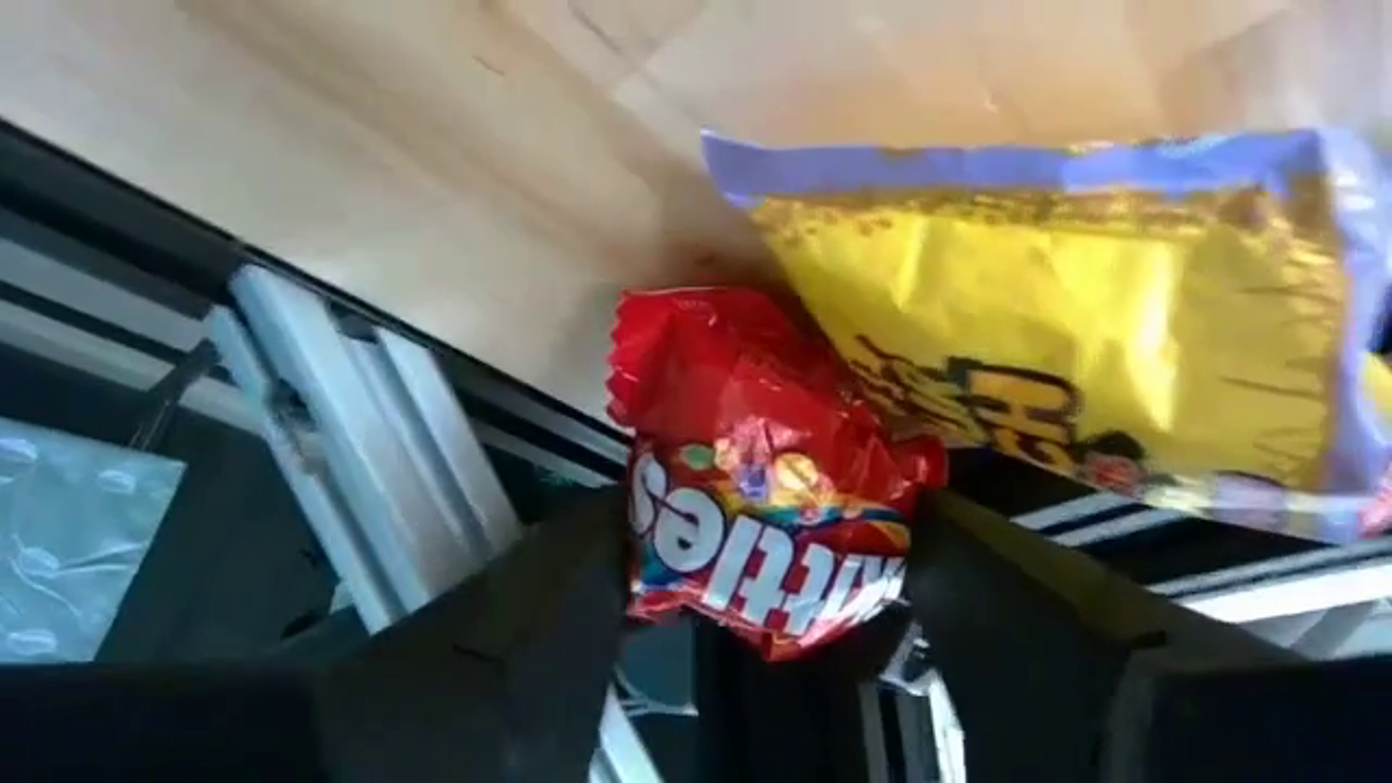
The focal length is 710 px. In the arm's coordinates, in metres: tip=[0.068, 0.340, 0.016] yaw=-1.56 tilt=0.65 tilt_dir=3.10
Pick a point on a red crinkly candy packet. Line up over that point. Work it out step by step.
Red crinkly candy packet: pixel (775, 481)
Going straight down, the gripper lands at: (778, 512)
Error right in the picture ~ -0.002 m
Error up in the picture ~ 0.019 m
Picture right, in the arm's axes = (cos(yaw), sin(yaw)) = (cos(-1.56), sin(-1.56)) = (0.011, -1.000)
Picture up, in the arm's axes = (-sin(yaw), cos(yaw)) = (1.000, 0.011)
Move = error right * picture right + error up * picture up = -0.002 * (0.011, -1.000) + 0.019 * (1.000, 0.011) = (0.019, 0.002) m
Target = tip + move = (0.068, 0.340) + (0.019, 0.002) = (0.087, 0.342) m
Length of the move = sqrt(0.019**2 + 0.002**2) = 0.019 m
Lined up already (within 0.02 m)? 0.019 < 0.02, so yes
